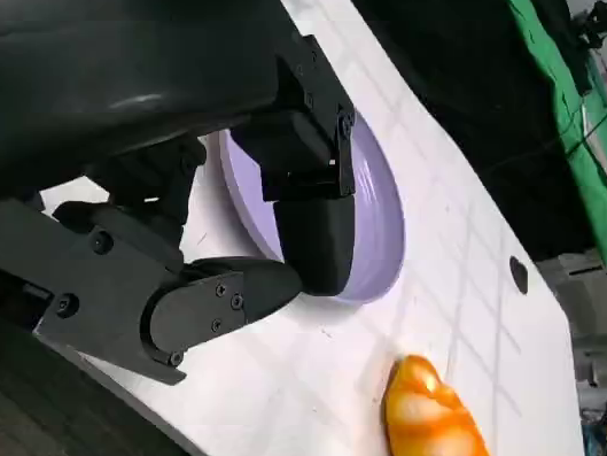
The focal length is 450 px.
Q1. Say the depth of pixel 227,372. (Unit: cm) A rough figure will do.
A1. 25 cm

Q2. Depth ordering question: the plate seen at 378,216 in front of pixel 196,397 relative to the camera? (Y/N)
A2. N

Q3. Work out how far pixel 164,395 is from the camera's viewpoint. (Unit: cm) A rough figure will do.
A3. 22 cm

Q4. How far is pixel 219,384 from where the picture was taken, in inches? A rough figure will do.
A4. 10 in

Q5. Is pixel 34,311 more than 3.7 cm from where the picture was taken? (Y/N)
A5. Y

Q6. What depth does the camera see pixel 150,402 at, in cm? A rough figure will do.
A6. 21 cm

